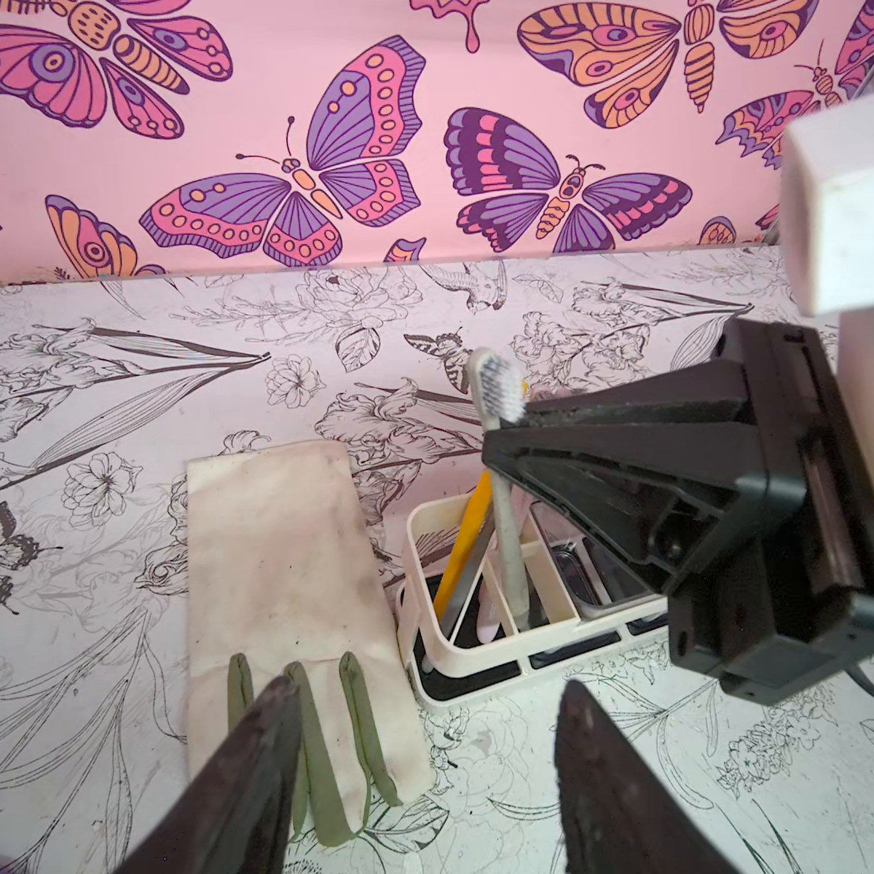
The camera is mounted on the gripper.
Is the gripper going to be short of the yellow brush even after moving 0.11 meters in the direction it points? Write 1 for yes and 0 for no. 1
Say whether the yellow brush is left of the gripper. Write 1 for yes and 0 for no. 0
